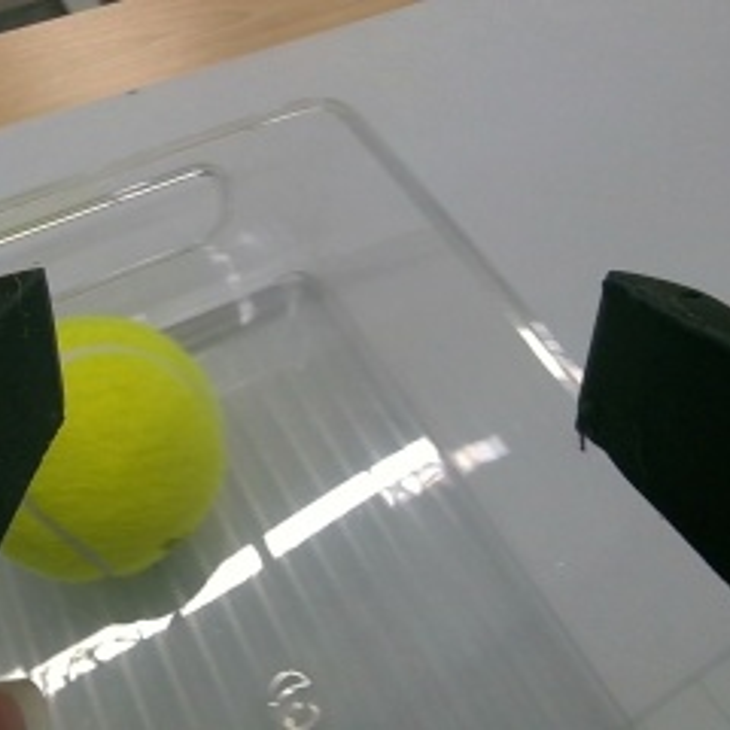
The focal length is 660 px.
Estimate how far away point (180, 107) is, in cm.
29.3
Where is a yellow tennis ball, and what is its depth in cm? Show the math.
Location: (132, 442)
Endpoints: (96, 578), (157, 330)
Apparent size = sqrt((157 - 96)^2 + (578 - 330)^2) = 255 px
Real size: about 6.3 cm
Depth = focal length * real size / apparent size = 660 * 6.3 / 255 = 16.3 cm
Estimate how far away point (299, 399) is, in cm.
21.9
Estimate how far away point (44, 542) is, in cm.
15.2
